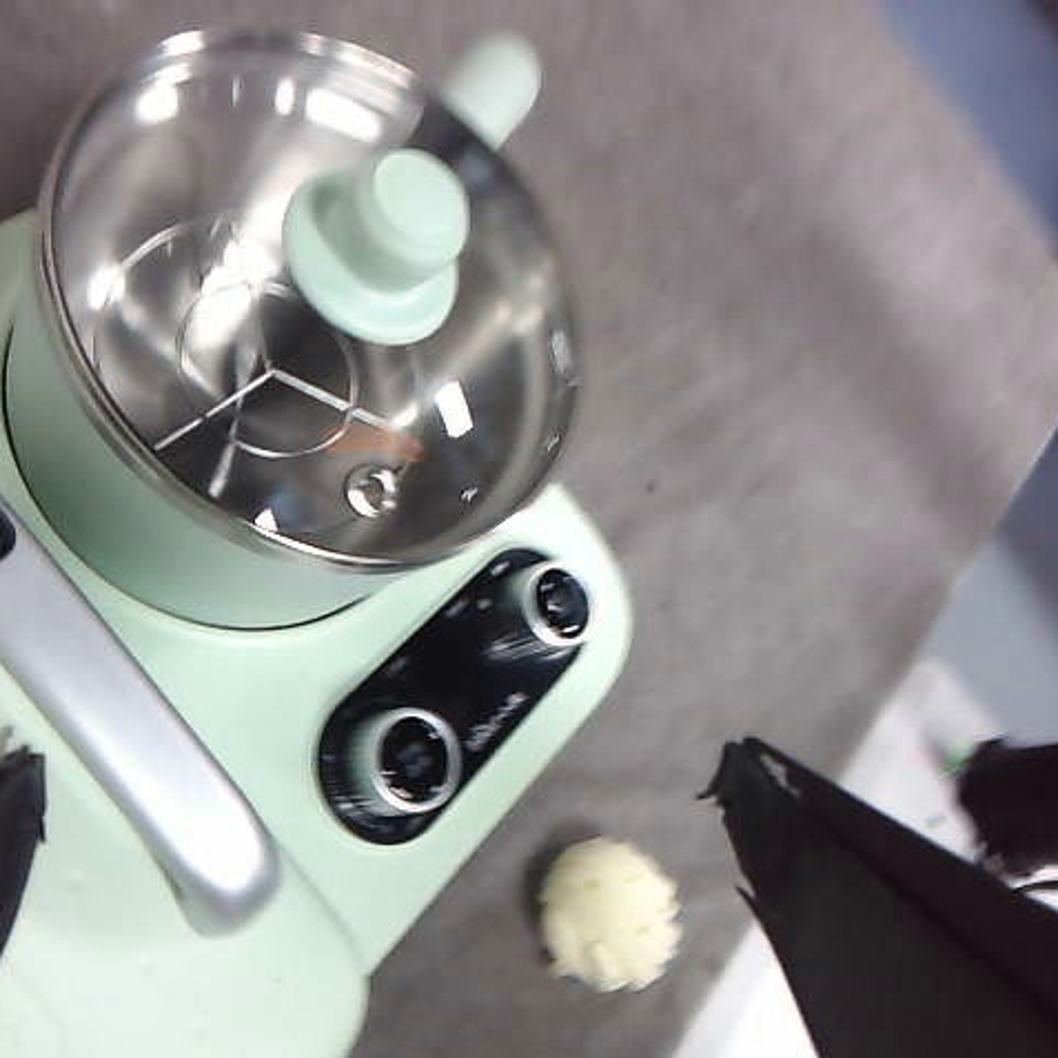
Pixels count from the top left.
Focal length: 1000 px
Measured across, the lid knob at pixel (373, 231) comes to 4.4 centimetres.
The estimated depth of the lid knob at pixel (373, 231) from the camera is 23.8 centimetres.
